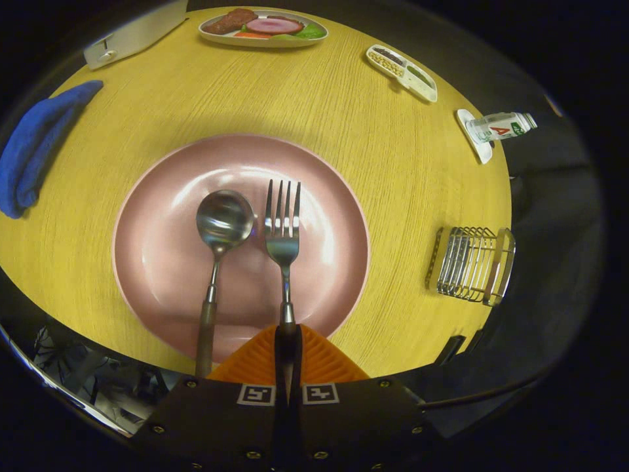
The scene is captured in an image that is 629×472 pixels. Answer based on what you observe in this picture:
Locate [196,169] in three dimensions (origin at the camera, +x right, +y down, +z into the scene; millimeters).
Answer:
(-90, -61, 142)

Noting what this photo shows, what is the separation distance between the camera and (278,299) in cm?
17.5

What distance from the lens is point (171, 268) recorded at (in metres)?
0.14

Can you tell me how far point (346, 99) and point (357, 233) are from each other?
7.72 inches

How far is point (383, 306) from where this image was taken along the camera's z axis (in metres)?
0.23

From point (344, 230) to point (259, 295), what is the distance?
0.10m

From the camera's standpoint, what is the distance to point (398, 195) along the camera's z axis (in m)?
0.24

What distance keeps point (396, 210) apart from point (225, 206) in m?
0.18

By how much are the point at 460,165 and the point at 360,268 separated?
319mm

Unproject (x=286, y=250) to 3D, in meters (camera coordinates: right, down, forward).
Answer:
(-0.019, 0.012, 0.146)

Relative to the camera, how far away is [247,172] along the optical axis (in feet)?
0.53

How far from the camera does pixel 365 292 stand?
219mm

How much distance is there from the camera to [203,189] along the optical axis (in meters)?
0.15

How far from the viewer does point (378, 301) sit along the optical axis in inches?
8.97

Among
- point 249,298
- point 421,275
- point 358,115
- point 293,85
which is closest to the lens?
point 249,298

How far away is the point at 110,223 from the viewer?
121mm

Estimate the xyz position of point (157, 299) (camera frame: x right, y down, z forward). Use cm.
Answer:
(-12.6, 5.9, 13.3)

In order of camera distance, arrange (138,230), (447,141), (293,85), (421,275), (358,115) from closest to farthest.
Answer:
1. (138,230)
2. (293,85)
3. (358,115)
4. (421,275)
5. (447,141)

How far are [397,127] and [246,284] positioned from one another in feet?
0.95

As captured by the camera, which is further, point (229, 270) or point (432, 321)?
point (432, 321)

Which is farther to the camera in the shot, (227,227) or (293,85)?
(293,85)

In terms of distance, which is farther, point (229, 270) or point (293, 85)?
point (293, 85)

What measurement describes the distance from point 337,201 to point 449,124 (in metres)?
0.36
